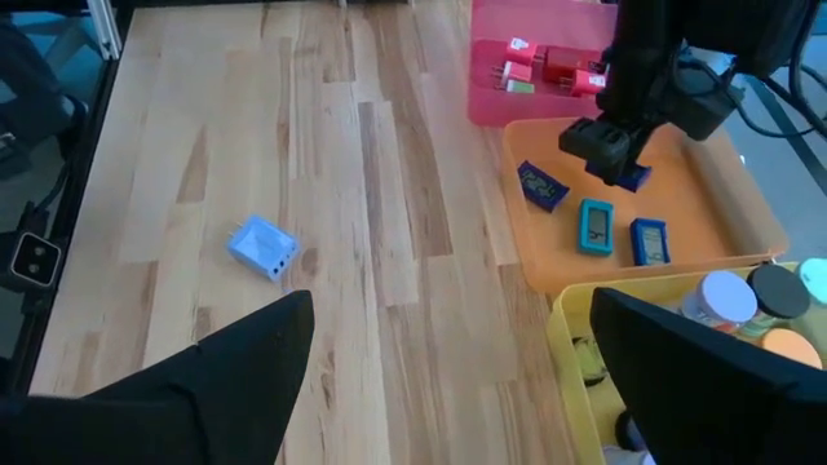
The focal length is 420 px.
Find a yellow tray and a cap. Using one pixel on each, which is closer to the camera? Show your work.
Yellow tray: pixel (667, 292), depth ≈ 40.1 cm
Cap: pixel (782, 296), depth ≈ 33.7 cm
Compare the depths: 33.7 < 40.1
Closer to the camera: cap
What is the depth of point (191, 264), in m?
0.434
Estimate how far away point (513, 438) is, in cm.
37.3
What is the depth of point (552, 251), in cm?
46.1
